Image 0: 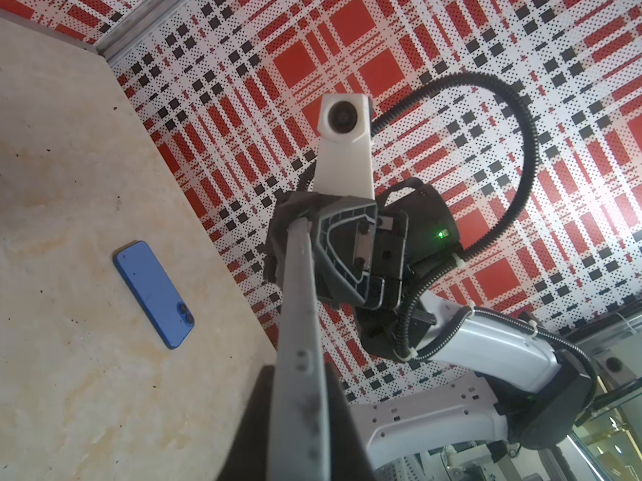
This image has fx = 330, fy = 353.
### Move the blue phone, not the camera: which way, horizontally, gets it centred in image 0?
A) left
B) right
B

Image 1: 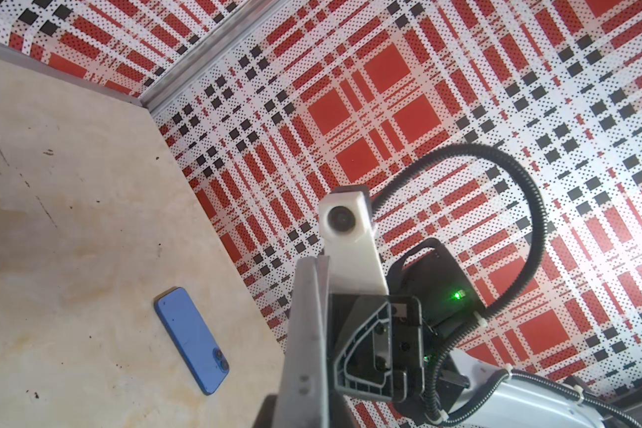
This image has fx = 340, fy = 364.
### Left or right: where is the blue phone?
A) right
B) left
B

